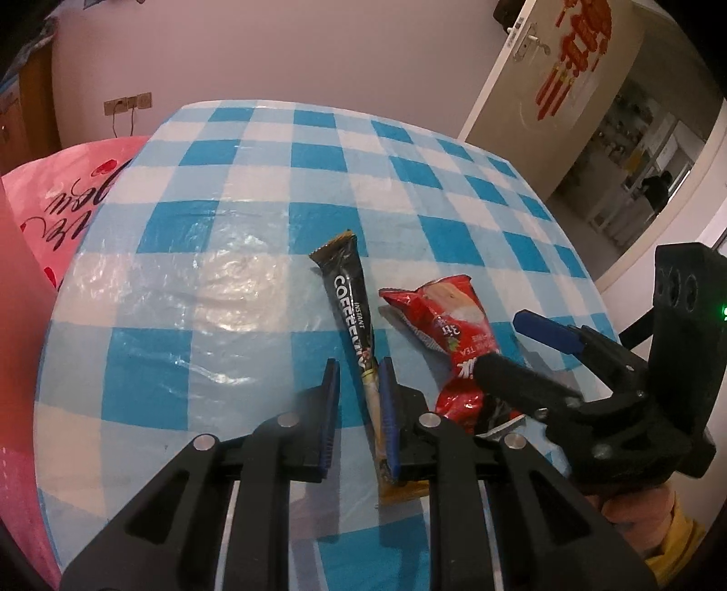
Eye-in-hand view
(1) Find the distance between the surface at (323, 348) and the camera. Answer in m. Format: JSON
Solution: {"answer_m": 0.151}
(2) Where along the depth axis is the surface at (217, 230), counting from the camera in m? Format: JSON
Solution: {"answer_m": 0.174}
(3) The surface at (513, 179) closer than the surface at (226, 403)? Format: JSON
Solution: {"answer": false}
(4) How far away from the viewer does the surface at (350, 318) sit in m? Format: JSON
Solution: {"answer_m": 0.142}
(5) What's the camera's distance to the surface at (521, 114) in m? Format: JSON
Solution: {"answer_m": 0.878}
